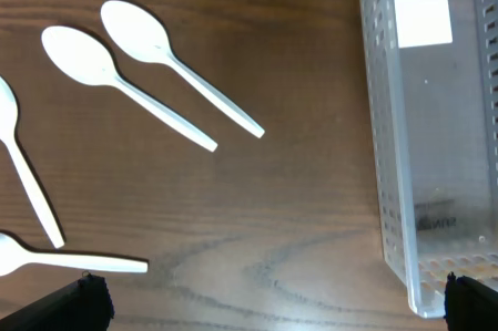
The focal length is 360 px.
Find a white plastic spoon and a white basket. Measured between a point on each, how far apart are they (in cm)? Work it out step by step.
White plastic spoon: at (79, 55), depth: about 30.5 cm
White basket: at (478, 96), depth: about 32.1 cm
Offset in the image plane: about 35.1 cm
Depth offset = 32.1 - 30.5 = 1.6 cm
Total distance = sqrt(offset in the image plane^2 + depth offset^2) = sqrt(35.1^2 + 1.6^2) = 35.1 cm
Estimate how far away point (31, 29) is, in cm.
30.7
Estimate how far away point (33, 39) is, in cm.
30.7
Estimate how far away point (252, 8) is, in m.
0.314
